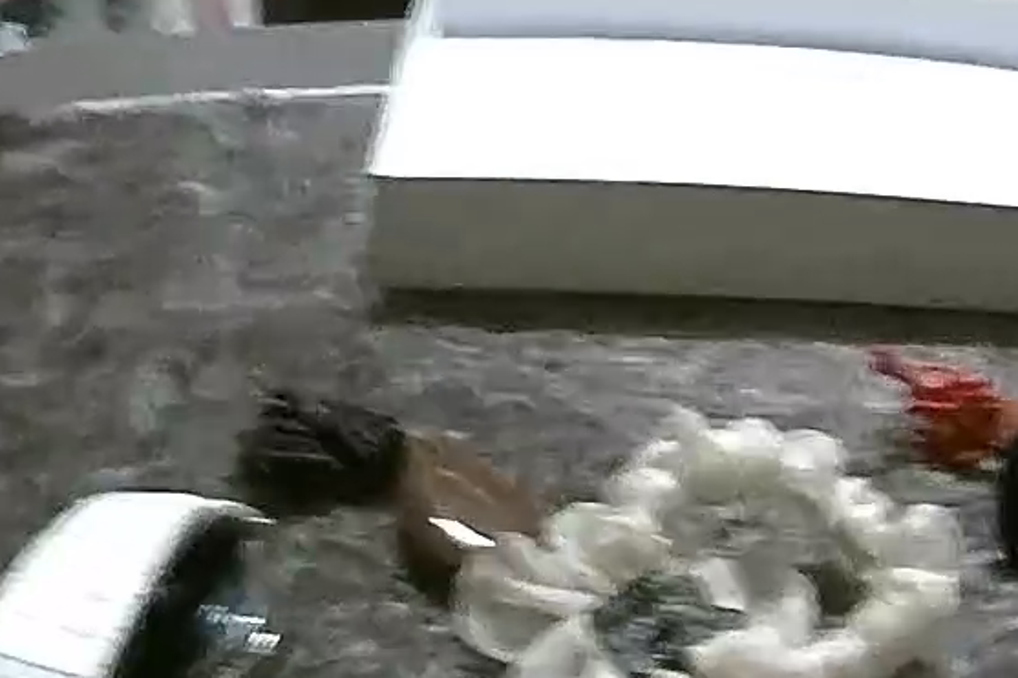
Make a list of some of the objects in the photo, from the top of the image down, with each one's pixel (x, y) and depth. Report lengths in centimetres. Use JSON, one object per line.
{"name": "black hair tie", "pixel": [298, 452], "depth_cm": 23.3}
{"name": "brown pendant", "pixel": [454, 505], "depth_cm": 21.8}

